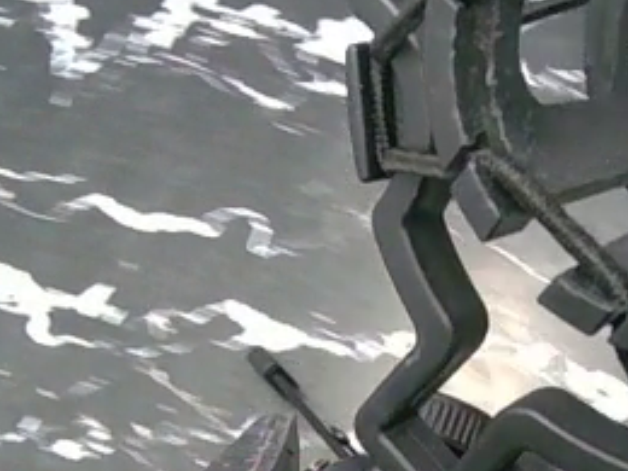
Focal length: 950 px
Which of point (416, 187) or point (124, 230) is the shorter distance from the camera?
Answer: point (416, 187)
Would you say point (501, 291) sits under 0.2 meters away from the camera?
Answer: no
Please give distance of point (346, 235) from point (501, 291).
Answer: 0.062 meters
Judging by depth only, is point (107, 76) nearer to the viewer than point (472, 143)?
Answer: no
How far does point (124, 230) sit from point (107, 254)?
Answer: 0.012 meters
